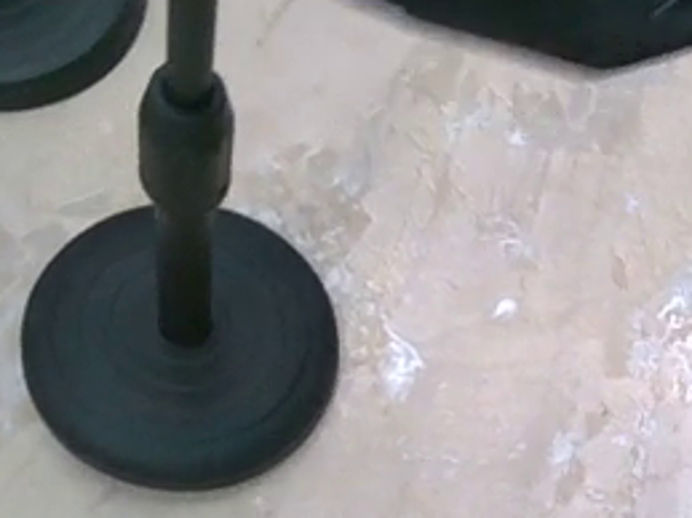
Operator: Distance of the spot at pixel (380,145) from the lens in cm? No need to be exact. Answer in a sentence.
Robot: The spot at pixel (380,145) sits 48 centimetres from the camera.
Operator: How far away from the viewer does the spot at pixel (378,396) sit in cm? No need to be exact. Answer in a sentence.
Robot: From the viewpoint of this photo, the spot at pixel (378,396) is 44 centimetres away.
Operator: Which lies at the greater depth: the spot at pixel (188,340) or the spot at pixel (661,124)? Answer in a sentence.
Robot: Of the spot at pixel (188,340) and the spot at pixel (661,124), the one farther from the camera is the spot at pixel (661,124).
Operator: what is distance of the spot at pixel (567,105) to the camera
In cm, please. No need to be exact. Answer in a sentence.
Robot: The depth of the spot at pixel (567,105) is 49 centimetres.
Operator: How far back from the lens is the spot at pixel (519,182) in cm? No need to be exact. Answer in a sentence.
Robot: The picture puts the spot at pixel (519,182) at a depth of 47 centimetres.
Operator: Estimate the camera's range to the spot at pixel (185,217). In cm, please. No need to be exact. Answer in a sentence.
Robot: The spot at pixel (185,217) is at a depth of 33 centimetres.
